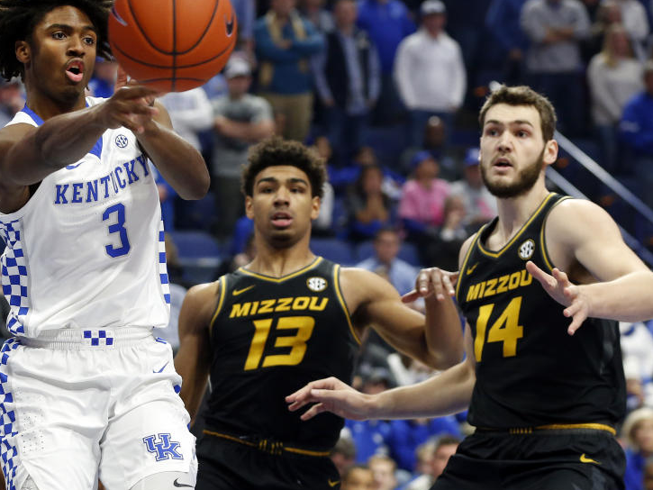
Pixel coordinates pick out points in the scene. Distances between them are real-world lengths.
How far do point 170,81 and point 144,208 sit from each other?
1.91 feet

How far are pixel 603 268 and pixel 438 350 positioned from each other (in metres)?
1.23

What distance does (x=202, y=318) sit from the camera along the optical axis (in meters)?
6.21

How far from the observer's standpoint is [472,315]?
562cm

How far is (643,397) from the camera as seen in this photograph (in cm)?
1206

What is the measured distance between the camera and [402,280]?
1217 cm

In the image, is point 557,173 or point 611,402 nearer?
point 611,402

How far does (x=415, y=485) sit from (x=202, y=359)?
3605 mm

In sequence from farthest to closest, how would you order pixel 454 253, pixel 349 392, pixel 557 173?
pixel 557 173, pixel 454 253, pixel 349 392

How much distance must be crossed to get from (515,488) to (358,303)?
1.35m

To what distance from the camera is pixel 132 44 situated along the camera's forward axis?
448 cm

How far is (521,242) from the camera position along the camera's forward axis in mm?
5471

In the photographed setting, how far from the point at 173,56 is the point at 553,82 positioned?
11773mm

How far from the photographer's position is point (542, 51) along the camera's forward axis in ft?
51.2

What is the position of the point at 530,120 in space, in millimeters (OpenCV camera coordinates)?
(919, -561, 5610)

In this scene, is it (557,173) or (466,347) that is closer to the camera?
(466,347)

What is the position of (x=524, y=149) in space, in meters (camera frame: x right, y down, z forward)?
(0.89, -0.43, 5.58)

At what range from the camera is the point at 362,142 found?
1519 centimetres

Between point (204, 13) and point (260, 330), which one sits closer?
point (204, 13)

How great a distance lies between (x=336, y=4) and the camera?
1478cm

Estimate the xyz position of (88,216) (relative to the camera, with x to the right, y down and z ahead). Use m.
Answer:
(-0.91, -0.11, 4.73)

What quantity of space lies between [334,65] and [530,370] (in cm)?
979

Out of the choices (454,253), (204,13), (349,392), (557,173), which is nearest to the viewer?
(204,13)
